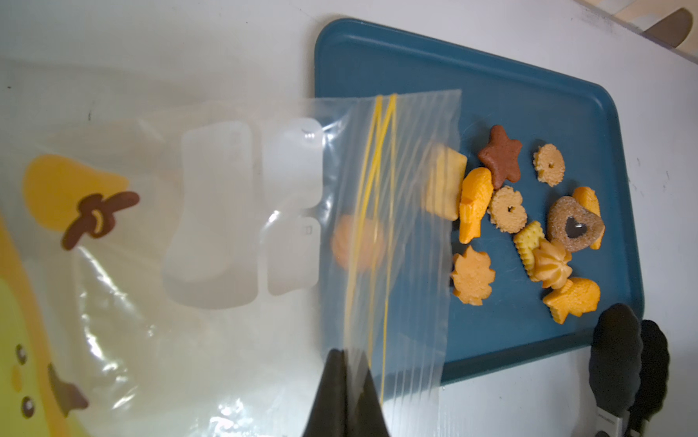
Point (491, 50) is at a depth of 26.9 centimetres.
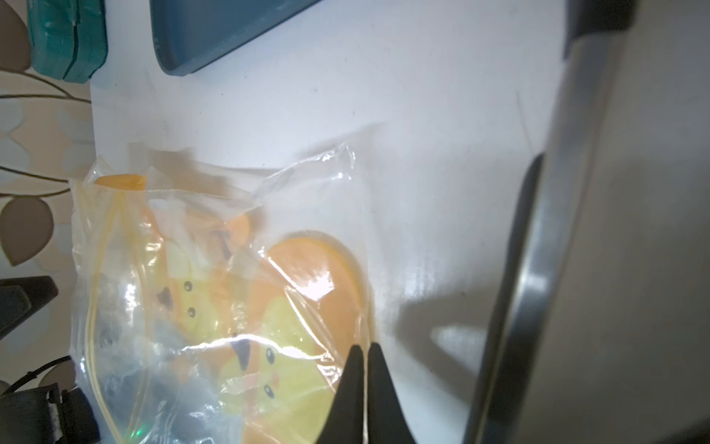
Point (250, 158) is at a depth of 14.8 centimetres.
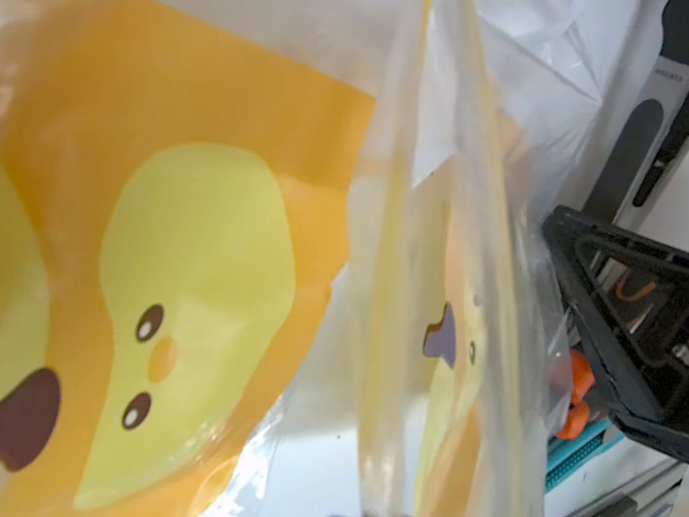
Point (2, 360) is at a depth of 11.2 centimetres.
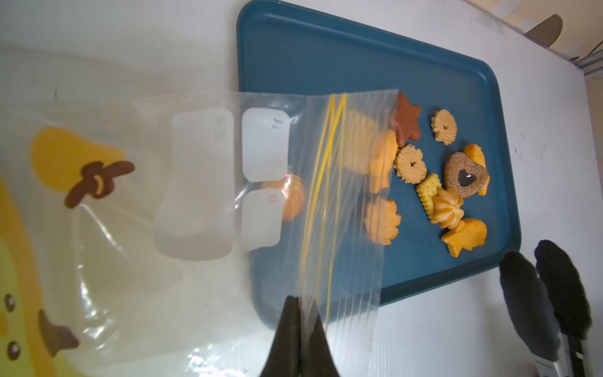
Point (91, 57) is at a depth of 14.4 centimetres.
